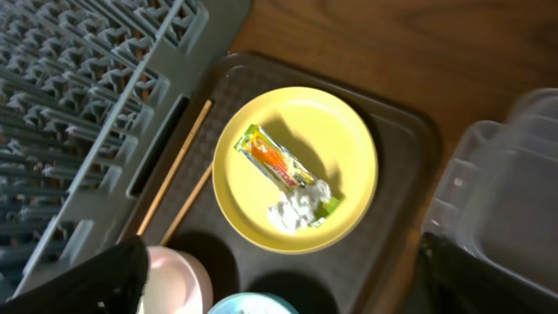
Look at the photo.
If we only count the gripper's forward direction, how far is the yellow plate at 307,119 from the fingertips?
Looks like 0.25 metres.
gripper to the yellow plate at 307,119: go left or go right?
Should be right.
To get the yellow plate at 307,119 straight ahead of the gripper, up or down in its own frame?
It's down.
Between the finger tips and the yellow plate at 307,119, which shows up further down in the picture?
The finger tips are further down in the picture.
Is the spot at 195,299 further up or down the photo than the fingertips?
In the photo, the spot at 195,299 appears further down.
